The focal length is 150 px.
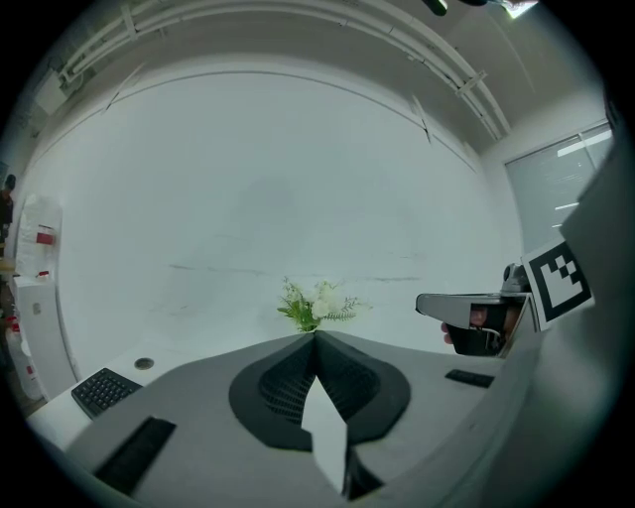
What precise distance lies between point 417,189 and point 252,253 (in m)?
0.946

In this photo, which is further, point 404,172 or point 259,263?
point 404,172

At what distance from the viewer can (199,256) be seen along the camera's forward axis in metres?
0.445

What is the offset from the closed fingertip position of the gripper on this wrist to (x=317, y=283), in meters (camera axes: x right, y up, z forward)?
(-0.011, -0.056, 0.439)

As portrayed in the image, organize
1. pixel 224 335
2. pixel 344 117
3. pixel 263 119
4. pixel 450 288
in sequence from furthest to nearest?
pixel 450 288 > pixel 344 117 > pixel 263 119 > pixel 224 335

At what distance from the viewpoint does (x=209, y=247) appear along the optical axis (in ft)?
1.500

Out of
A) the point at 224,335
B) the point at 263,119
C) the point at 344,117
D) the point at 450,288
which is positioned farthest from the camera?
the point at 450,288

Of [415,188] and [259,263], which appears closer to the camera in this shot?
[259,263]

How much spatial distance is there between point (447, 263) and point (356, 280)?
0.718 m

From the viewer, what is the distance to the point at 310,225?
0.561m

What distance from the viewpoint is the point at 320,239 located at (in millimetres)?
568

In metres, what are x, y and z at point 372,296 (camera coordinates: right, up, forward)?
(0.230, -0.181, 0.608)

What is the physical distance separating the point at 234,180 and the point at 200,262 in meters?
0.330

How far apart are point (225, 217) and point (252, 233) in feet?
0.384

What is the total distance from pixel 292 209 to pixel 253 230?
162mm

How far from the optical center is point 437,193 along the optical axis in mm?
828

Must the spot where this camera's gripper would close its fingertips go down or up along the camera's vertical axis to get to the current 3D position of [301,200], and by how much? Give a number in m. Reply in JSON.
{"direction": "up", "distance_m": 0.260}

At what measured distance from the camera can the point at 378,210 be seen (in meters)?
0.658

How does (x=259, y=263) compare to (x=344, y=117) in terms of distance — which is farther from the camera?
(x=344, y=117)

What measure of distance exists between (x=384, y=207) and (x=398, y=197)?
130 mm

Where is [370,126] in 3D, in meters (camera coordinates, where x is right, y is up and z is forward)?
(0.313, 0.772, 0.717)

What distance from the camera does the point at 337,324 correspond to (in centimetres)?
55.2

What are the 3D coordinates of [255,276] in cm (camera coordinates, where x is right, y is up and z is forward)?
(-21.8, -7.8, 49.2)

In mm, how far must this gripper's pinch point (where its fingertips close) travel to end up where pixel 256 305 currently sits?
451

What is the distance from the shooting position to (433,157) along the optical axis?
879 millimetres

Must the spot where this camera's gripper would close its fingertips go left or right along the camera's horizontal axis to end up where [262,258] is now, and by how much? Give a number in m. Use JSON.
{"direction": "left", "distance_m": 0.204}

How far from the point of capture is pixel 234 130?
0.507m
